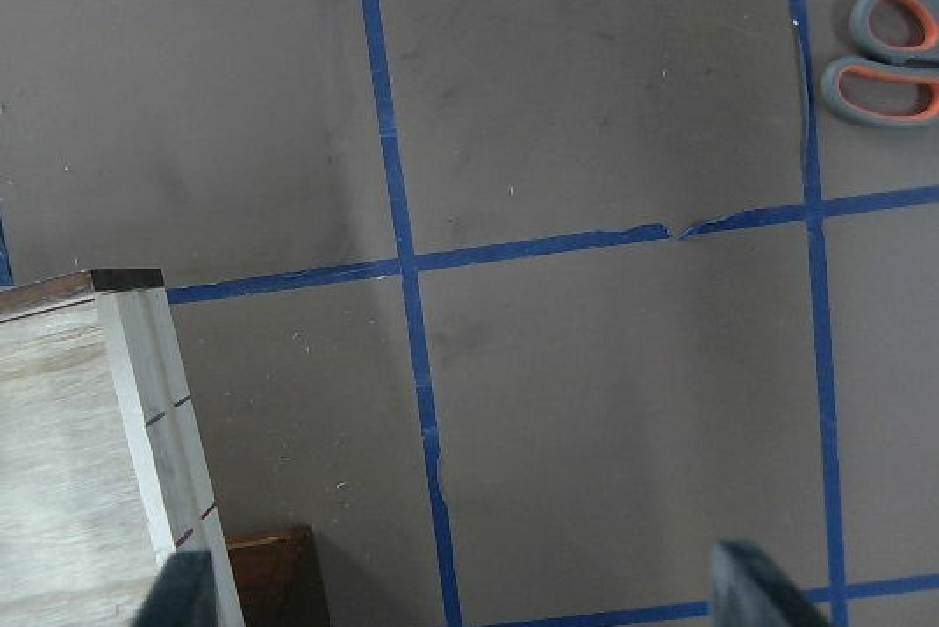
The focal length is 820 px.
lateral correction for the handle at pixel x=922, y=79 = right
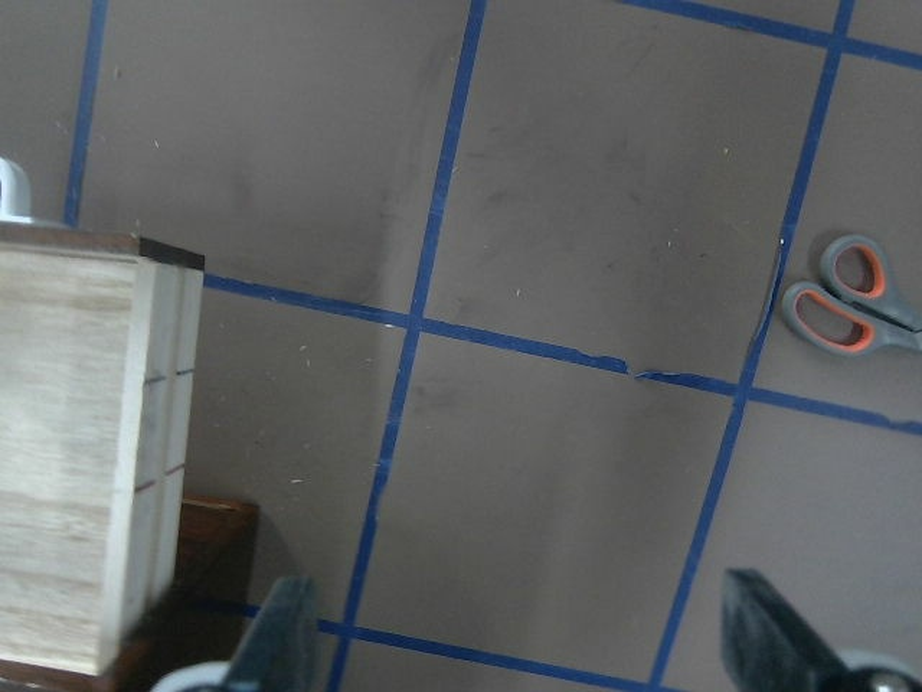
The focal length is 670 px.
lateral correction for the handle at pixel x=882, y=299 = right
